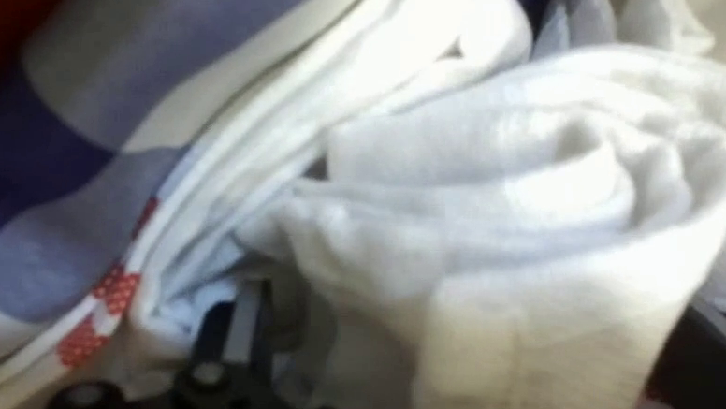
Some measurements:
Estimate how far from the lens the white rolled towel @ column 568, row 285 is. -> Close to 112mm.
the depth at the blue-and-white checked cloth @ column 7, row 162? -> 103mm from the camera.
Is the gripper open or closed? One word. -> Unclear
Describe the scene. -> Folded and bunched white cloths fill most of this blurry close-up. On the left is a cloth with large blue, grey and white patches, and a strip of red with white dots shows near its edge. A dark mechanical part, likely the gripper, reaches in at the bottom.
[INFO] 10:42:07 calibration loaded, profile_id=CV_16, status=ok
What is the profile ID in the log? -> CV_16
